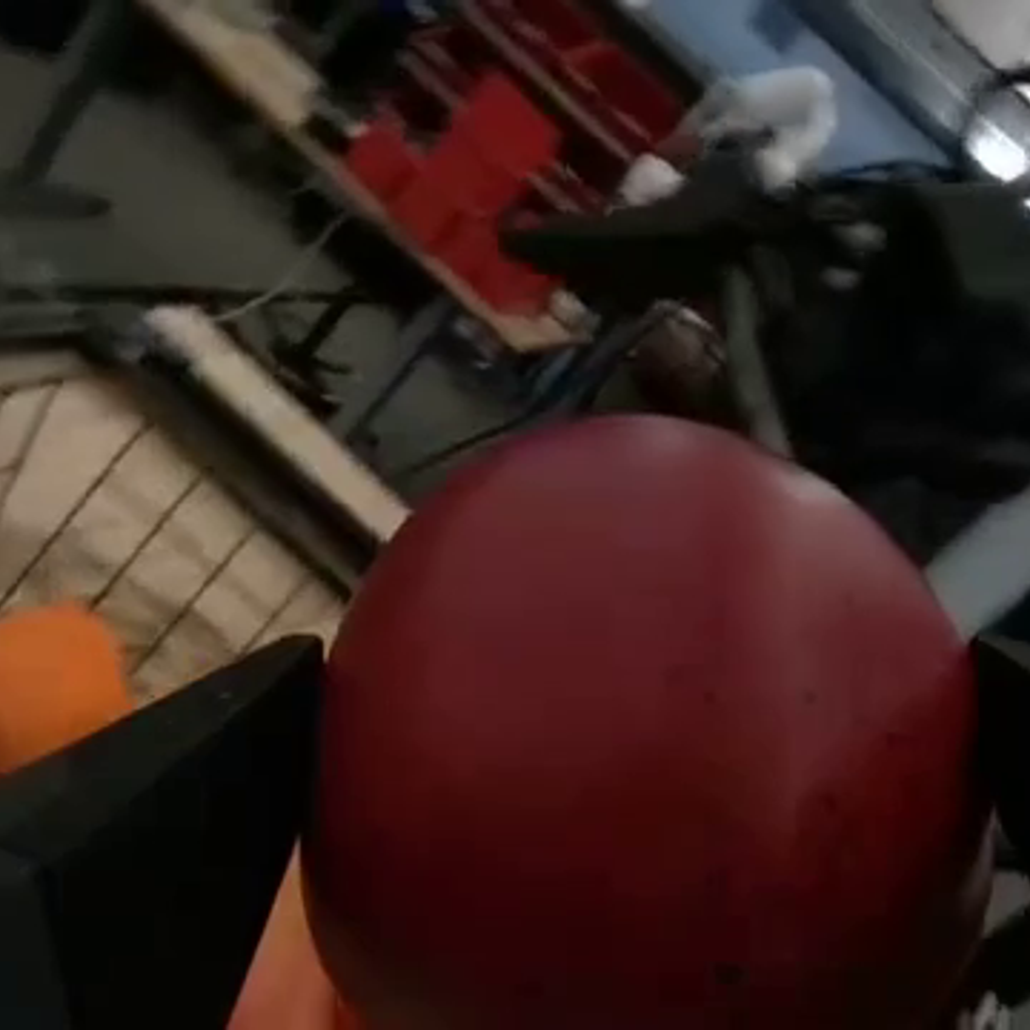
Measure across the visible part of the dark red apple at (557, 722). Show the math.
Physical size ≈ 6.6 cm
Edge pixels: (321, 722), (974, 722)
Apparent size = 974 - 321 = 653 px
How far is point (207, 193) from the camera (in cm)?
367.8
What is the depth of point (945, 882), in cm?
8.9
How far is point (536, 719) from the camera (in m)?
0.081
